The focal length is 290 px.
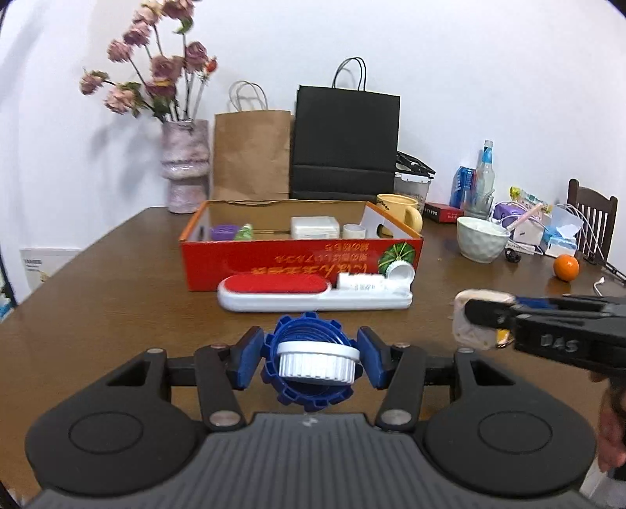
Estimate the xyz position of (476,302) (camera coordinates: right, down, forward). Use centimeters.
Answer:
(11.3, 2.8, 17.7)

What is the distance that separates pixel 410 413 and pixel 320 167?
0.67m

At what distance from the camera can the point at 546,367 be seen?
239 millimetres

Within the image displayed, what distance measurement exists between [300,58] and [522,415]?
83.8cm

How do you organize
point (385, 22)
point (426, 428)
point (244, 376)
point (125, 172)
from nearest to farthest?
point (426, 428), point (244, 376), point (385, 22), point (125, 172)

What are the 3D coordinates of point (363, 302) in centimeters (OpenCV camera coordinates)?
(6.0, 4.8, 33.9)

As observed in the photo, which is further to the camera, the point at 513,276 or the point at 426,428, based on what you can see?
the point at 513,276

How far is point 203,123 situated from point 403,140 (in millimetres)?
546

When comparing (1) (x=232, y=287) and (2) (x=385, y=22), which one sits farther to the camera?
(2) (x=385, y=22)

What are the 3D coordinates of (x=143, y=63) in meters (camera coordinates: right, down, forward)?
(-0.486, -0.569, 0.591)

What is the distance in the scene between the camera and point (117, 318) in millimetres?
288

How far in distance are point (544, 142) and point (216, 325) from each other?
3.839ft

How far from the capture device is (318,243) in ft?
1.18

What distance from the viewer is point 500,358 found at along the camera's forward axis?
10.28 inches

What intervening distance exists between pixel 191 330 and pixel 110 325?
10.6cm

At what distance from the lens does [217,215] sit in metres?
0.54

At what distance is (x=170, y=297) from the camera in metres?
0.34

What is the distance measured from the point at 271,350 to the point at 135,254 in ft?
1.45

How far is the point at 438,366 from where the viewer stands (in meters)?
0.09

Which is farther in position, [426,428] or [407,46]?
[407,46]

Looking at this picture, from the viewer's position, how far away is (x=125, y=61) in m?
0.48

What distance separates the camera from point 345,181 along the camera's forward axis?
2.255 ft

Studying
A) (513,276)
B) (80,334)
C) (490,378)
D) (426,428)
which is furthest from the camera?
(513,276)
